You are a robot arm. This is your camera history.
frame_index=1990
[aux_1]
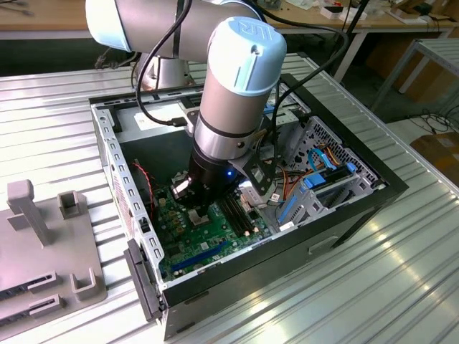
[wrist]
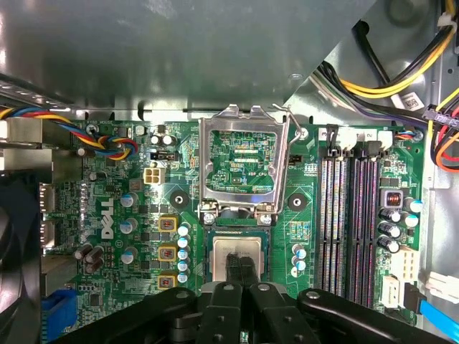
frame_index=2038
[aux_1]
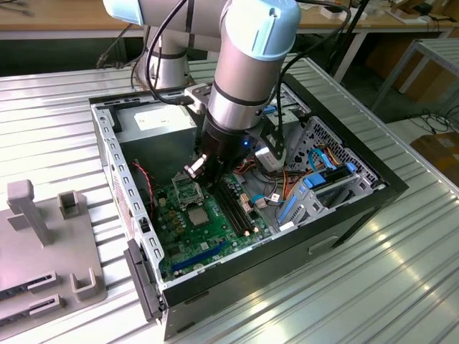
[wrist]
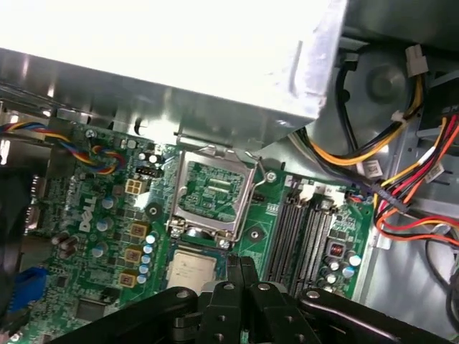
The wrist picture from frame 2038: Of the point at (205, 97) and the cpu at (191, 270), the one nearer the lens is the point at (205, 97).
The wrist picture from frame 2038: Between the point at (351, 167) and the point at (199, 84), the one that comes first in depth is the point at (199, 84).
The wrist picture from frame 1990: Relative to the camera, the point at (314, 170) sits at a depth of seven inches.
